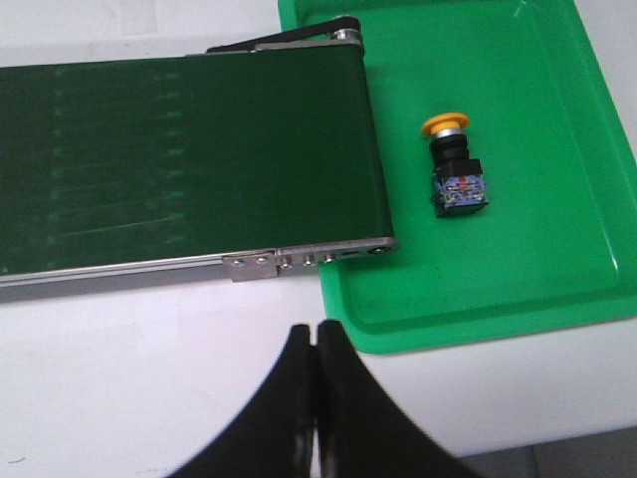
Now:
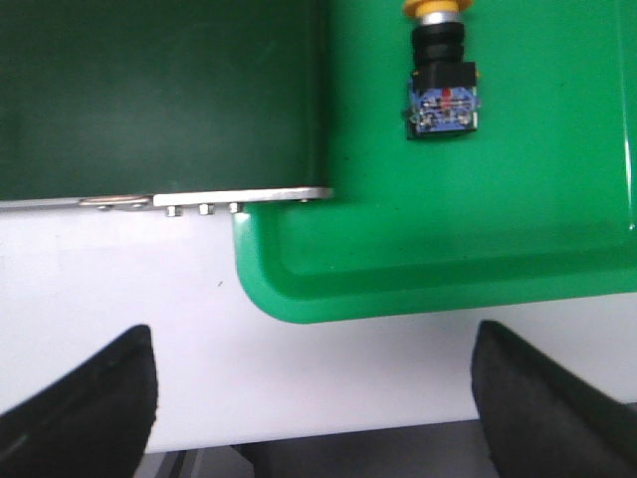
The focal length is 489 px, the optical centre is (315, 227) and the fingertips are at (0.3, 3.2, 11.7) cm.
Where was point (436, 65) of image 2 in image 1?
[452, 161]
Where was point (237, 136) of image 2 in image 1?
[331, 206]
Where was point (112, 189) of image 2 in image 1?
[247, 246]
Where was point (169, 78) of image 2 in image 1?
[279, 168]
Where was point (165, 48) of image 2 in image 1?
[276, 152]
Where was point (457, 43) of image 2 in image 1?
[464, 147]
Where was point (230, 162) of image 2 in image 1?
[327, 223]
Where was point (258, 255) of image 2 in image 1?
[341, 305]
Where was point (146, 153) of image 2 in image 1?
[269, 221]
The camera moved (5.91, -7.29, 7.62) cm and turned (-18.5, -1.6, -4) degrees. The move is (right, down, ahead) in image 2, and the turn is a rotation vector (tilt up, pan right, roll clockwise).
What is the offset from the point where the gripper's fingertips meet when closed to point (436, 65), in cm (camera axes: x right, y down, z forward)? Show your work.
Same point in image 1: (452, 161)
Lens distortion: small
With the camera's turn undone = (452, 161) rotated by (18.5, 1.6, 4) degrees = (492, -3)
Disparity in y = -3 - 65 = -68 px
Pixels from centre = -3 - 227 = -230 px
Depth = (focal length * move down - pixels from centre * move ahead) / disparity = (489 * (-7.29) - (-230) * 7.62) / (-68) = (-3564.81 - (-1752.6)) / (-68) = -1812.21 / (-68) = 26.7 cm
Right of the camera = (x - centre x) * depth / focal length = (436 - 315) * 26.7 / 489 = 6.6 cm
Down from the camera = (y - centre y) * depth / focal length = (65 - 227) * 26.7 / 489 = -8.8 cm
From the fingertips = (right, down, depth) - fingertips = (6.6, -8.8, 26.7) - (0.3, 3.2, 11.7) = (6.3, -12.0, 15.0) cm
Is that point where the fingertips would close? no
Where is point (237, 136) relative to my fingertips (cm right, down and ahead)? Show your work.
Same point in image 1: (331, 206)
Lens distortion: small
With the camera's turn undone = (331, 206) rotated by (18.5, 1.6, 4) degrees = (354, 41)
Disparity in x = 354 - 237 = 117 px
Pixels from centre = 354 - 315 = 39 px
Depth = (focal length * move right - pixels from centre * move ahead) / disparity = (489 * 5.91 - 39 * 7.62) / 117 = (2889.99 - 297.18) / 117 = 2592.81 / 117 = 22.2 cm
Right of the camera = (x - centre x) * depth / focal length = (237 - 315) * 22.2 / 489 = -3.5 cm
Down from the camera = (y - centre y) * depth / focal length = (136 - 227) * 22.2 / 489 = -4.1 cm
From the fingertips = (right, down, depth) - fingertips = (-3.5, -4.1, 22.2) - (0.3, 3.2, 11.7) = (-3.8, -7.3, 10.5) cm
Is that point where the fingertips would close? no
